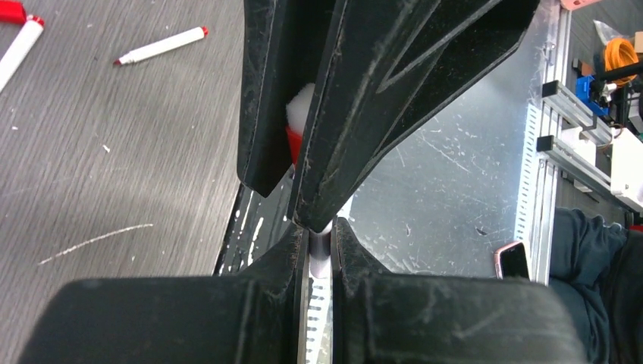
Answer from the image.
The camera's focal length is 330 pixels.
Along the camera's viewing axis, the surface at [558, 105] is 0.635 metres out.
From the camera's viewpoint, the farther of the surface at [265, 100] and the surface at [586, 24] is the surface at [586, 24].
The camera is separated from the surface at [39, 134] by 0.245 metres.
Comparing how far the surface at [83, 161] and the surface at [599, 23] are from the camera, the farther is the surface at [599, 23].
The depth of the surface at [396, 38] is 0.067 metres.
